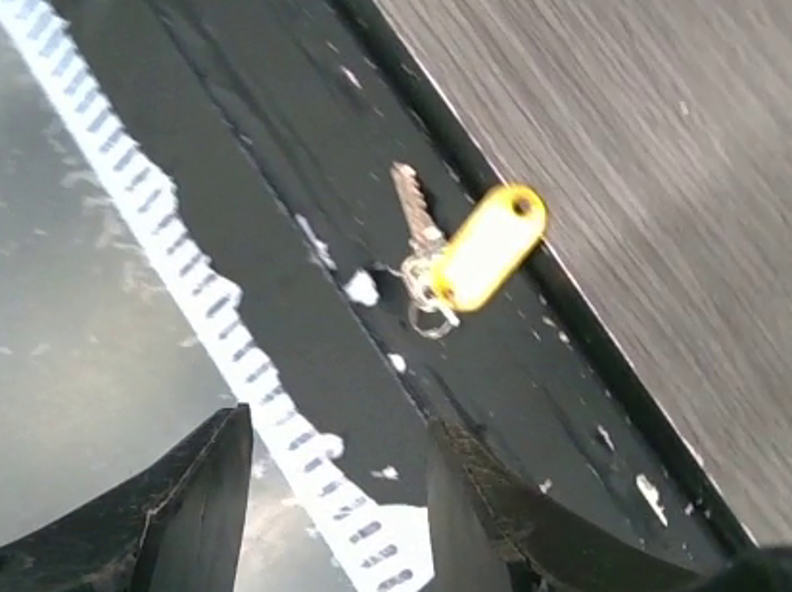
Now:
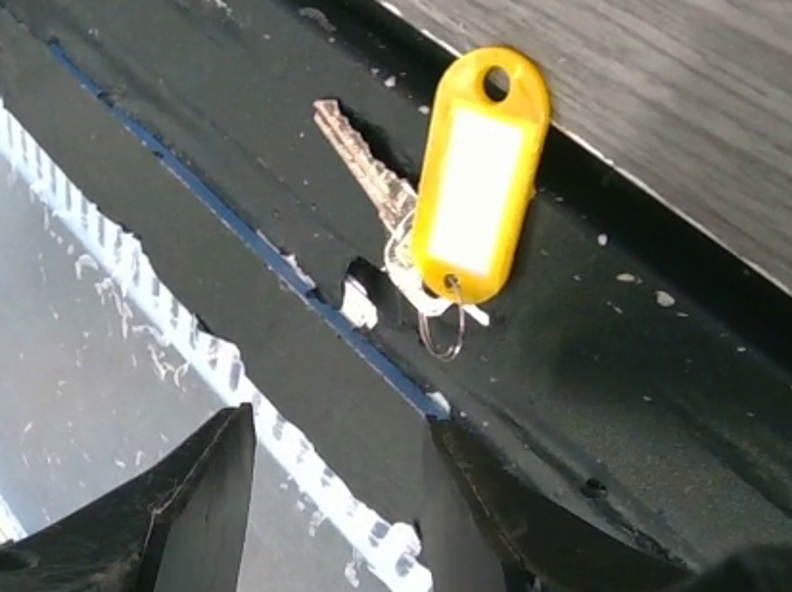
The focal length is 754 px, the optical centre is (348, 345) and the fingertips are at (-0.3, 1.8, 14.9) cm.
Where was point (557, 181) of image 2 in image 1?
[528, 264]
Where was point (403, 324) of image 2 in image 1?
[392, 309]
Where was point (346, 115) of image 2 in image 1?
[415, 180]
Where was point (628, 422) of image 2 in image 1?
[517, 396]
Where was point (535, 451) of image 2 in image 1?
[452, 403]
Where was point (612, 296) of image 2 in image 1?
[537, 328]
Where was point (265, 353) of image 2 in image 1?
[266, 299]
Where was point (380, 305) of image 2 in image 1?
[380, 293]
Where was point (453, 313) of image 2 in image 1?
[435, 312]
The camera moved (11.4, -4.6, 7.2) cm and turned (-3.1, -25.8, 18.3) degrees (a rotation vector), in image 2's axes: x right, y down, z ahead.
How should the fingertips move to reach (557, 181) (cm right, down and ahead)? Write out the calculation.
Match in image 1: (528, 264)
Lens distortion: small
Corrected for the turn = (528, 264) rotated by (3.1, 25.8, -18.3) degrees = (904, 68)
Shift in x = 904 − 557 = 347 px
Pixels from centre = 904 − 348 = 556 px
Depth = (focal length × move right − pixels from centre × move ahead) ÷ shift = (754 × 11.4 − 556 × 7.2) ÷ 347 = (8595.6 − 4003.2) ÷ 347 = 4592.4 ÷ 347 = 13.2 cm
Right of the camera = (x − centre x) × depth ÷ focal length = (557 − 348) × 13.2 ÷ 754 = 3.7 cm
Down from the camera = (y − centre y) × depth ÷ focal length = (181 − 345) × 13.2 ÷ 754 = -2.9 cm
From the fingertips = (right, down, depth) − fingertips = (3.7, -2.9, 13.2) − (-0.3, 1.8, 14.9) = (4.0, -4.7, -1.7) cm
Would closing now pinch that exact spot? no
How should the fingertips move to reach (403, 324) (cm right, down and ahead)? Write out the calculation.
Match in image 1: (392, 309)
Lens distortion: small
Corrected for the turn = (392, 309) rotated by (3.1, 25.8, -18.3) degrees = (739, 187)
Shift in x = 739 − 403 = 336 px
Pixels from centre = 739 − 348 = 391 px
Depth = (focal length × move right − pixels from centre × move ahead) ÷ shift = (754 × 11.4 − 391 × 7.2) ÷ 336 = (8595.6 − 2815.2) ÷ 336 = 5780.4 ÷ 336 = 17.2 cm
Right of the camera = (x − centre x) × depth ÷ focal length = (403 − 348) × 17.2 ÷ 754 = 1.3 cm
Down from the camera = (y − centre y) × depth ÷ focal length = (324 − 345) × 17.2 ÷ 754 = -0.5 cm
From the fingertips = (right, down, depth) − fingertips = (1.3, -0.5, 17.2) − (-0.3, 1.8, 14.9) = (1.6, -2.3, 2.3) cm
Would closing now pinch that exact spot? no
